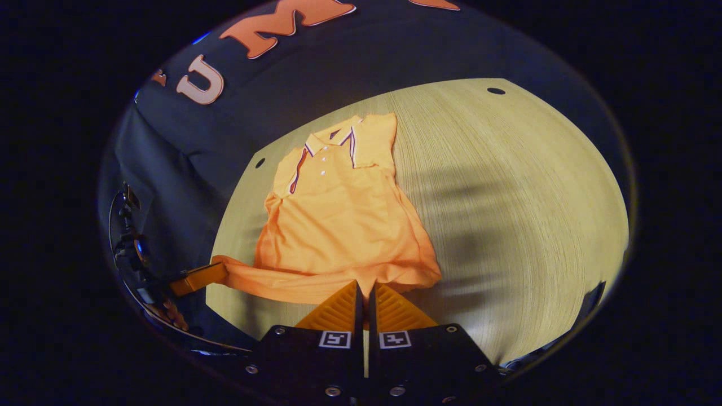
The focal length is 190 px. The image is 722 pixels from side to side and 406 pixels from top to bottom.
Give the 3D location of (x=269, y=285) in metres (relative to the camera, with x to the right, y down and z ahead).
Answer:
(-0.123, 0.117, 0.199)

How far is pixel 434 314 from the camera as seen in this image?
0.15 m

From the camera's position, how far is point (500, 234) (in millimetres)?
159

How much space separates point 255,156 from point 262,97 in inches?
11.96

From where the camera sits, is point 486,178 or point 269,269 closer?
point 486,178

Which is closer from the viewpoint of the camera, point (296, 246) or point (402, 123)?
point (296, 246)

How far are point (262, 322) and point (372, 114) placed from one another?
0.57 meters

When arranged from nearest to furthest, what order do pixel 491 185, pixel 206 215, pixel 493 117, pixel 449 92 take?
1. pixel 491 185
2. pixel 493 117
3. pixel 449 92
4. pixel 206 215

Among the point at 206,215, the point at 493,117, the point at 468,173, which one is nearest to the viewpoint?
the point at 468,173

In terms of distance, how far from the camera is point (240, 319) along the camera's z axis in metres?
0.23

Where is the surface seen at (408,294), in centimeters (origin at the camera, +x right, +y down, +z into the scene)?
(5.1, 10.7, 17.2)

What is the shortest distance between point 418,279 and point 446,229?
0.08 meters

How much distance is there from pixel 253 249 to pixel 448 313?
36.1 cm

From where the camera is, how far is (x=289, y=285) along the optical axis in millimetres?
193

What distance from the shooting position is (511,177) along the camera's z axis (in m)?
0.18

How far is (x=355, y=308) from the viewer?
4.06 inches

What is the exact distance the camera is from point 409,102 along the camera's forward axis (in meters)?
0.38

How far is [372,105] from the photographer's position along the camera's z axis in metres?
0.44

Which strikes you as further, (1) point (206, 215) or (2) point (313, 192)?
(1) point (206, 215)

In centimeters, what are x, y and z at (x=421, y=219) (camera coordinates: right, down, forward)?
(7.3, 1.6, 21.4)

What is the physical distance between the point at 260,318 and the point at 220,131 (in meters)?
0.75

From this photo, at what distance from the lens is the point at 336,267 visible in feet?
0.72

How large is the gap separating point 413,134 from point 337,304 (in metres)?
0.32
